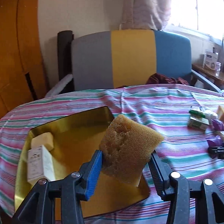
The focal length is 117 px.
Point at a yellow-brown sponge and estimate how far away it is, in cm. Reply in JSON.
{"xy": [128, 147], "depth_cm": 10.6}
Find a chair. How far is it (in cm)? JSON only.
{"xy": [131, 59], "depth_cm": 87.7}
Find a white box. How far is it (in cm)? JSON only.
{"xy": [39, 164], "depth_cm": 19.0}
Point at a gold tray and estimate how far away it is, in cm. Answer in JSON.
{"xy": [82, 133], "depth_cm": 33.2}
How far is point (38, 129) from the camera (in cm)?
29.5
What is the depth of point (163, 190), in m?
0.064
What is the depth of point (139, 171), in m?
0.103
